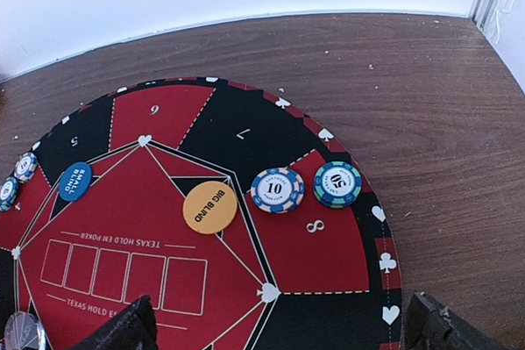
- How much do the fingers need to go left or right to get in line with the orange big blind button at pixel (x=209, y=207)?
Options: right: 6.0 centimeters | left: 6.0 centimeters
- left: 6.0 centimeters
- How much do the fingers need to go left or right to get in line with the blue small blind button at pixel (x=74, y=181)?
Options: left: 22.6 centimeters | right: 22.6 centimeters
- left: 22.6 centimeters
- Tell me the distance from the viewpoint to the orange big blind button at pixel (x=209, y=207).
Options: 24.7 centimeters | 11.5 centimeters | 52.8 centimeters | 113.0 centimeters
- 24.7 centimeters
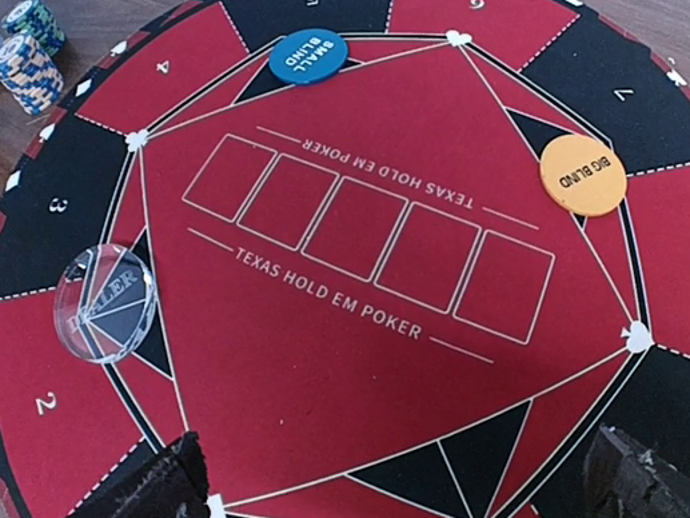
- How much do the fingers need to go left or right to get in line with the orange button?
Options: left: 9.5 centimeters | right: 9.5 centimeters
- right: 9.5 centimeters
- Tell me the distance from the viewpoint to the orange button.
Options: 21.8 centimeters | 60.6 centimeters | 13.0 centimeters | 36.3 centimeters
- 21.8 centimeters
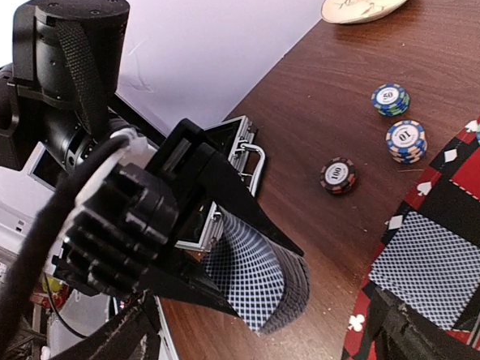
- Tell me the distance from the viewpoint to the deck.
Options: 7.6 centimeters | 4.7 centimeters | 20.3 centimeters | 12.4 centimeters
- 12.4 centimeters
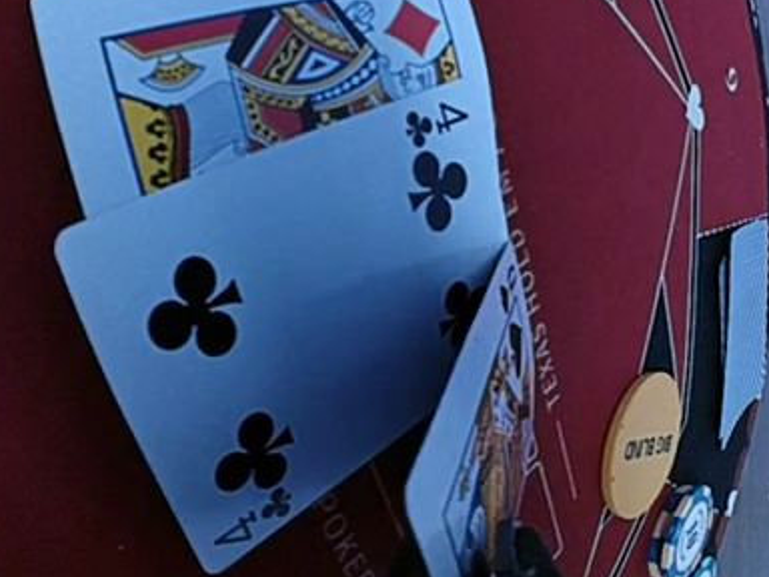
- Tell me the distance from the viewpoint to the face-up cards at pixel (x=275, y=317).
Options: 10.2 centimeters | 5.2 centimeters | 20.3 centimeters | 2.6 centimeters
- 10.2 centimeters
